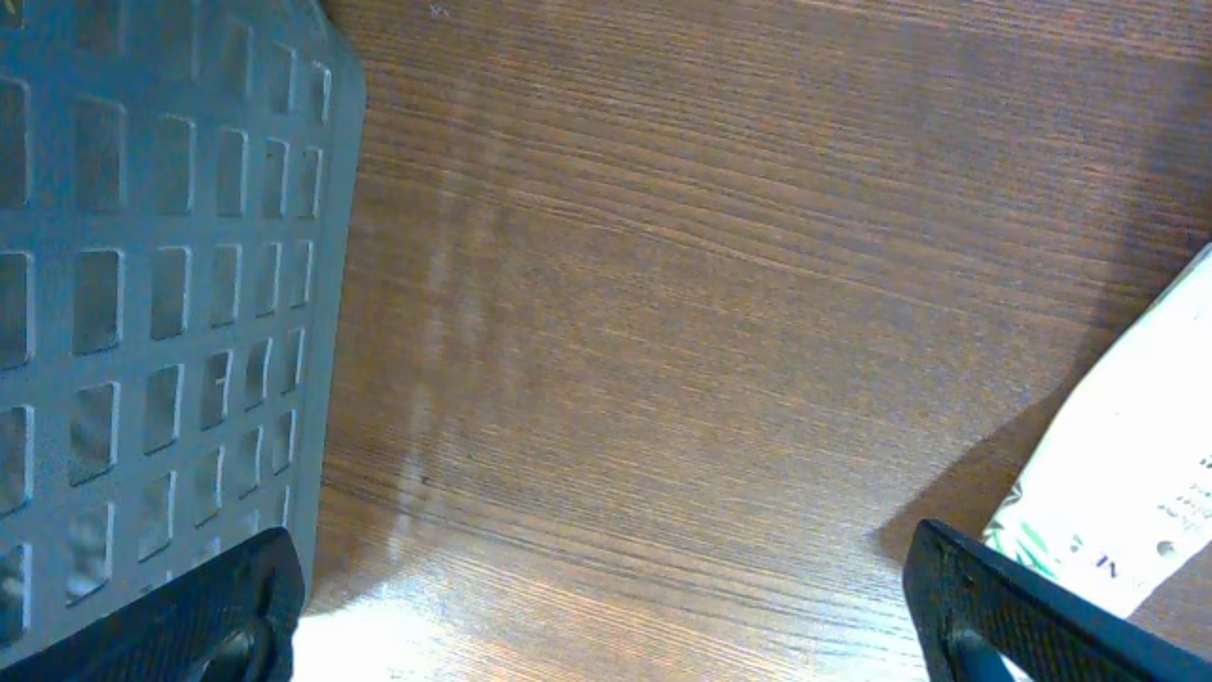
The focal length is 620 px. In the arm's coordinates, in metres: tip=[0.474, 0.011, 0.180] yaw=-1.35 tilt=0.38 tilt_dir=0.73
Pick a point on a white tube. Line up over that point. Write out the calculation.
White tube: at (1101, 521)
Spot straight below the gripper: (686, 364)
Gap right in the image ≈ 0.175 m
Gap up in the image ≈ -0.061 m
Image right, in the arm's axes = (cos(yaw), sin(yaw)) = (cos(-1.35), sin(-1.35)) = (0.219, -0.976)
Image up, in the arm's axes = (-sin(yaw), cos(yaw)) = (0.976, 0.219)
Move = gap right × image right + gap up × image up = 0.175 × (0.219, -0.976) + (-0.061) × (0.976, 0.219) = (-0.021, -0.184) m
New position = tip + move = (0.474, 0.011) + (-0.021, -0.184) = (0.453, -0.173) m
Distance to move = √((-0.021)² + (-0.184)²) = 0.185 m
Lined up already (within 0.02 m)? 0.185 ≥ 0.02, so no
